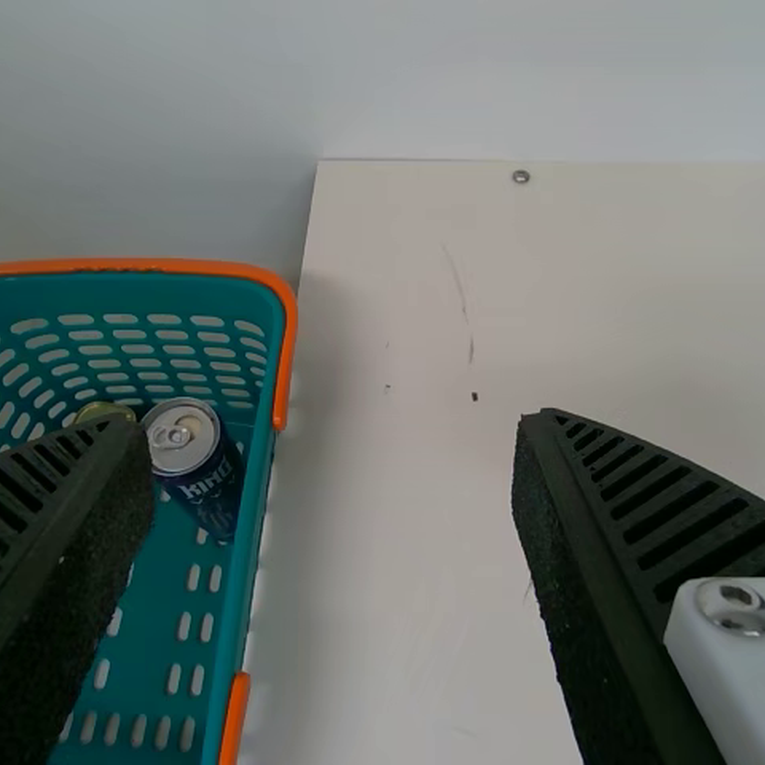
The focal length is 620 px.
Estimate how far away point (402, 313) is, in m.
0.45
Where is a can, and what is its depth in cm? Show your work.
Position in the image: (195, 458)
Opposite edges: (166, 488), (237, 448)
Apparent size = sqrt((237 - 166)^2 + (488 - 448)^2) = 81 px
Physical size ≈ 5.1 cm
Depth = focal length * physical size / apparent size = 620 * 5.1 / 81 = 39.0 cm
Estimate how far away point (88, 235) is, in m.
0.62
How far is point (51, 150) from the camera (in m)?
0.53
